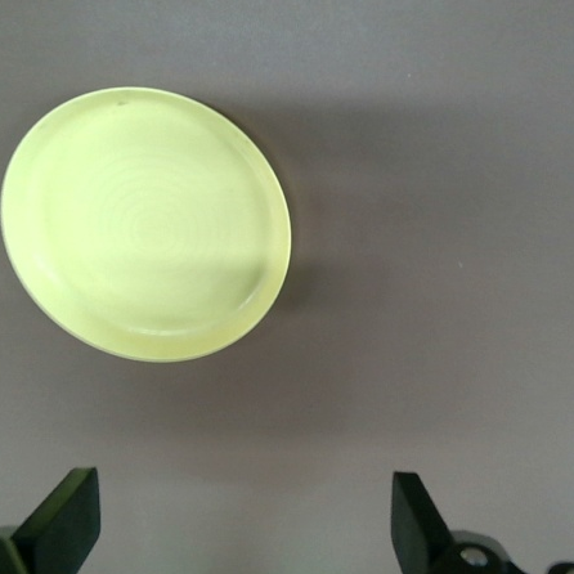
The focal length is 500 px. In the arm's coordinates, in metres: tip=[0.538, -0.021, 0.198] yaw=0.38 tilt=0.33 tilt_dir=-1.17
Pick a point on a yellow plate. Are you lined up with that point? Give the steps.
Yellow plate: pixel (144, 224)
Going straight down, the gripper lands at: (261, 262)
Gap right in the picture ≈ -0.077 m
Gap up in the picture ≈ 0.028 m
Picture right, in the arm's axes = (cos(yaw), sin(yaw)) = (cos(0.38), sin(0.38)) = (0.929, 0.371)
Picture up, in the arm's axes = (-sin(yaw), cos(yaw)) = (-0.371, 0.929)
Move = gap right * picture right + gap up * picture up = -0.077 * (0.929, 0.371) + 0.028 * (-0.371, 0.929) = (-0.082, -0.003) m
Target = tip + move = (0.538, -0.021) + (-0.082, -0.003) = (0.456, -0.024) m
Distance to move = sqrt((-0.082)^2 + (-0.003)^2) = 0.082 m
Lined up (within 0.02 m)? 0.082 >= 0.02, so no
